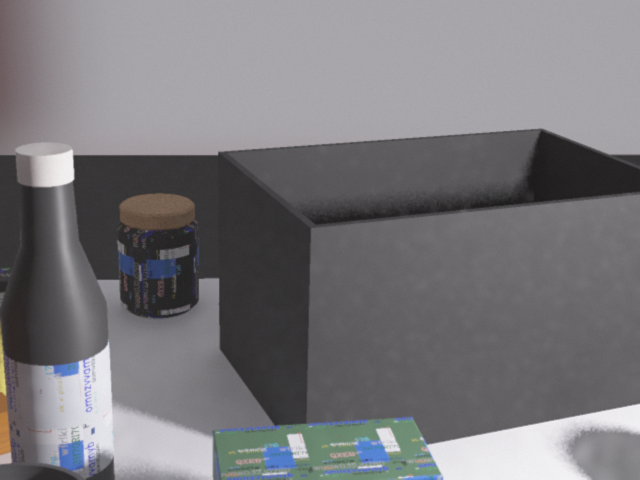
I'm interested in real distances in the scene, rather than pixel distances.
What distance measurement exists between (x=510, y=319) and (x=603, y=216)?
0.319 feet

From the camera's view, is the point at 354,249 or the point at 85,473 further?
the point at 354,249

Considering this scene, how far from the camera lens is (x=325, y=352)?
0.674 metres

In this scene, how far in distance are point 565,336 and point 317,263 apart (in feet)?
0.687

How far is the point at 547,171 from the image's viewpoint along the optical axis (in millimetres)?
914

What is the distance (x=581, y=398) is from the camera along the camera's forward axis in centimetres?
77.1

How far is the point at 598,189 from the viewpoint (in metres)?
0.849

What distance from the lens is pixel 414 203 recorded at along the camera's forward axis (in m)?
0.893

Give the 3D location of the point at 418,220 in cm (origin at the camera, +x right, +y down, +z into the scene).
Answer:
(6.4, -1.3, 66.9)

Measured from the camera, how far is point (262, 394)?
77.1 cm

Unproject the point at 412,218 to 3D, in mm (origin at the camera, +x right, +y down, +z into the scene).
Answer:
(59, -14, 667)

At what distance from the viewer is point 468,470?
0.700 meters

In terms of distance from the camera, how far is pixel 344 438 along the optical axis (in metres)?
0.574

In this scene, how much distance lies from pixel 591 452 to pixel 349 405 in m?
0.177

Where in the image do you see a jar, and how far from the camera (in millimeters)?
[158,255], 902 millimeters

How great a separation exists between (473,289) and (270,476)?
22.9 centimetres

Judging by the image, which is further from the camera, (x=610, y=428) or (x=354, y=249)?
(x=610, y=428)

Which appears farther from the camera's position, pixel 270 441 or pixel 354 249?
pixel 354 249
